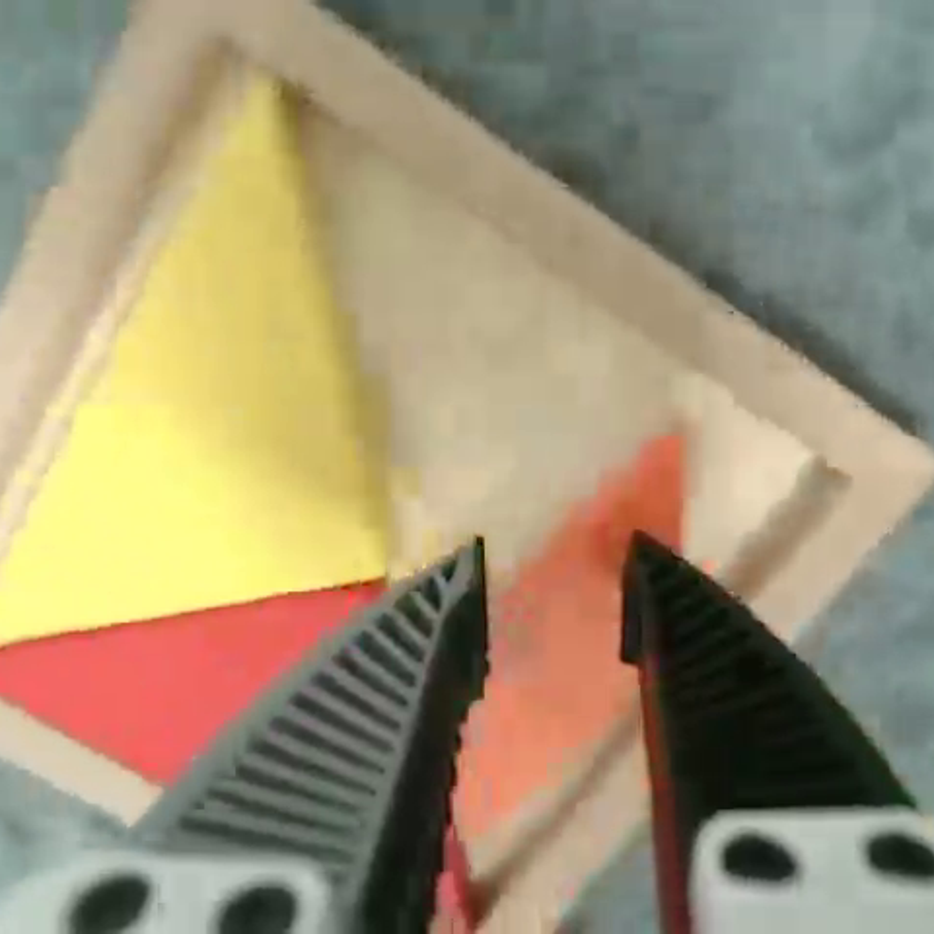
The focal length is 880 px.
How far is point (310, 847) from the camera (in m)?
0.08
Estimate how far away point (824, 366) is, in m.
0.12
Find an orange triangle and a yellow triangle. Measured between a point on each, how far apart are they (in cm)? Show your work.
Orange triangle: at (559, 689), depth ≈ 13.9 cm
Yellow triangle: at (216, 477), depth ≈ 12.7 cm
Gap across the image ≈ 6.0 cm
Depth gap = 13.9 - 12.7 = 1.2 cm
Total distance = sqrt(gap across the image^2 + depth gap^2) = sqrt(6.0^2 + 1.2^2) = 6.1 cm
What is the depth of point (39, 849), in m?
0.15
